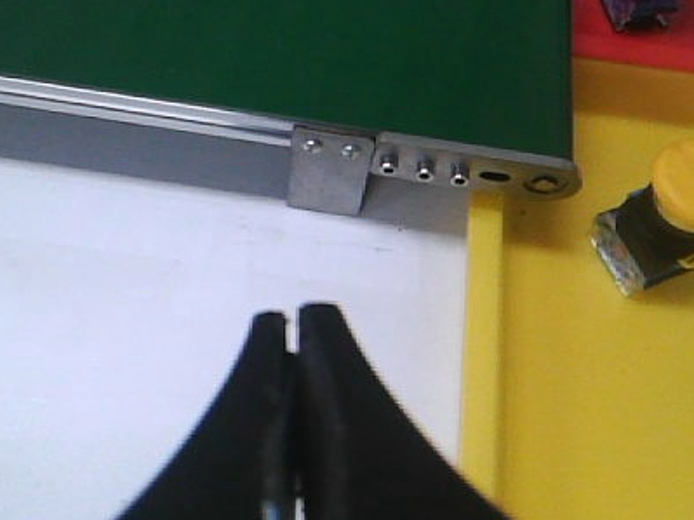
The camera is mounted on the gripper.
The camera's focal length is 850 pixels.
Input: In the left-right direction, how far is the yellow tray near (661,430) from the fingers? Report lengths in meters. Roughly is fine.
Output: 0.15 to the right
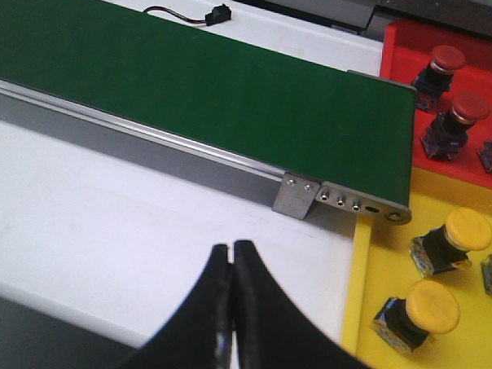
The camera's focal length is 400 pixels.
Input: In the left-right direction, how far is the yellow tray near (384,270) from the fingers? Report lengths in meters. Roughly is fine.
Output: 0.14 to the right
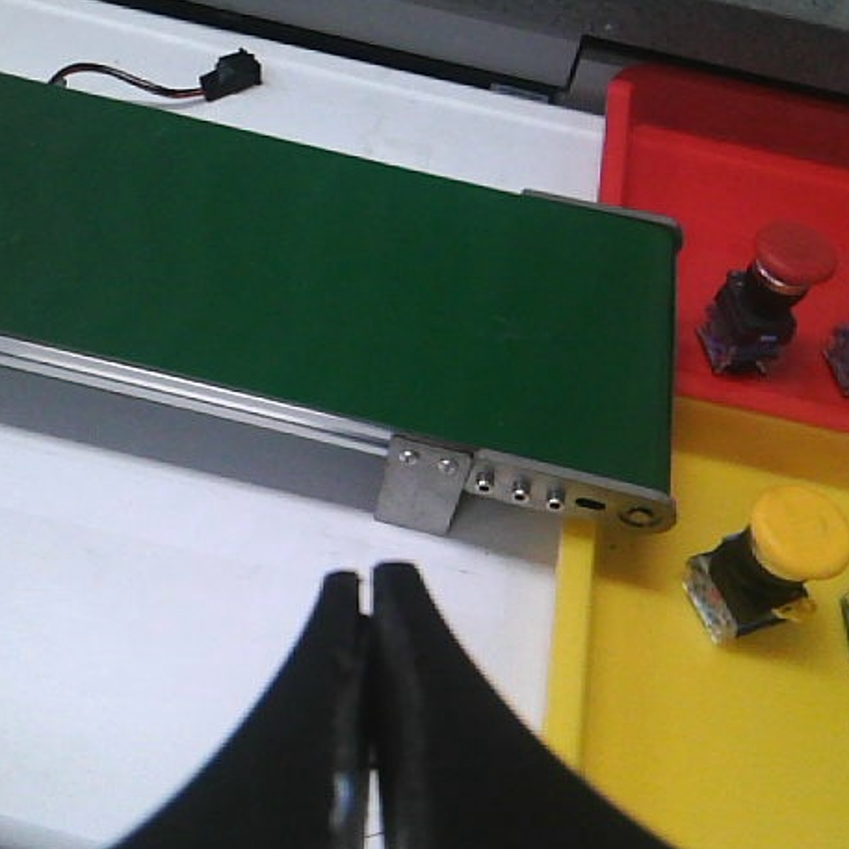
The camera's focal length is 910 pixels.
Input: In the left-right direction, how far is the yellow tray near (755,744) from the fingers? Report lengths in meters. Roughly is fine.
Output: 0.15 to the right
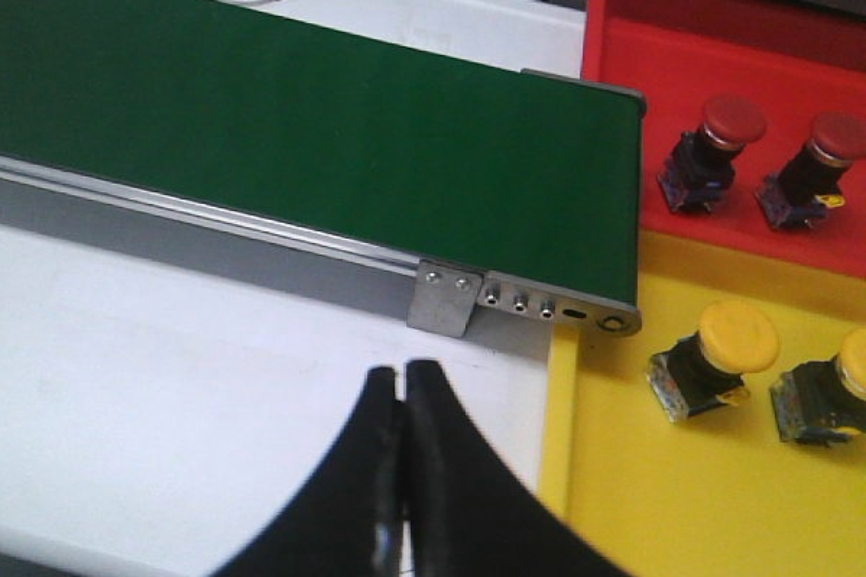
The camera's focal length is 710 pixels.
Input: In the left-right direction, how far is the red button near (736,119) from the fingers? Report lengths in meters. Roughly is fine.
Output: 0.19 to the right
